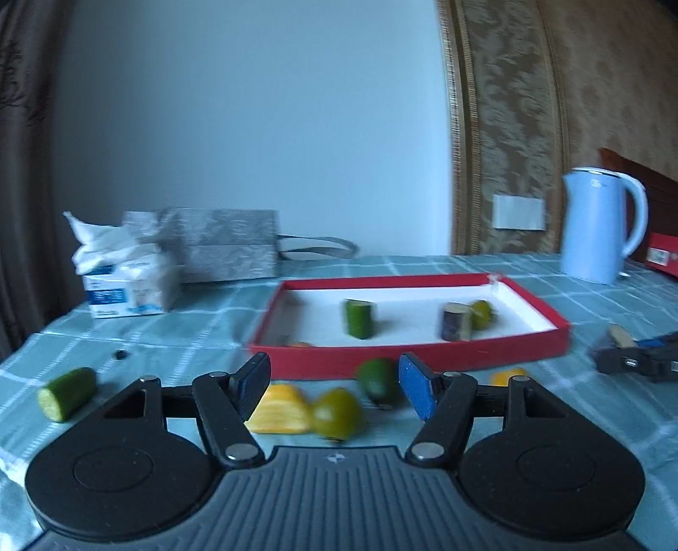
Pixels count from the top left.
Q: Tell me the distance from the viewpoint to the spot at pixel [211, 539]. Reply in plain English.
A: Estimated at 3.5 cm.
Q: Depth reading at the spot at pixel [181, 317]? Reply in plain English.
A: 39.1 cm or so.
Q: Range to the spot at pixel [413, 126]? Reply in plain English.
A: I'd estimate 75.6 cm.
